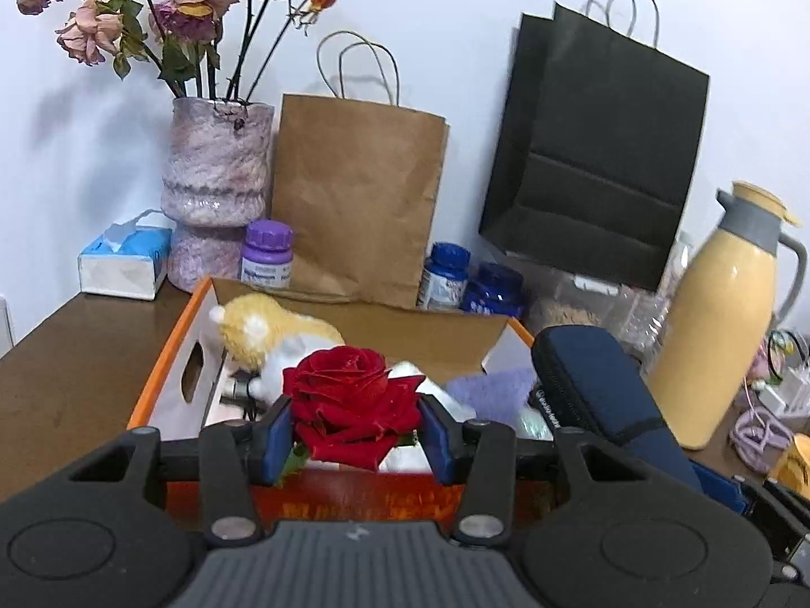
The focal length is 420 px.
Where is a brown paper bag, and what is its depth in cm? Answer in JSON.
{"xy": [356, 205], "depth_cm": 50.2}
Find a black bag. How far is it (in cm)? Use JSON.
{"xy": [594, 160], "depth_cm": 44.0}
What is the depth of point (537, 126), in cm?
42.9
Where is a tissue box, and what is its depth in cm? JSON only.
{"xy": [127, 262], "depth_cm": 44.7}
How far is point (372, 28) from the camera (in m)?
0.48
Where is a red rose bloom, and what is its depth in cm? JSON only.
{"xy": [351, 392], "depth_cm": 13.4}
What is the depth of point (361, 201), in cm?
50.0
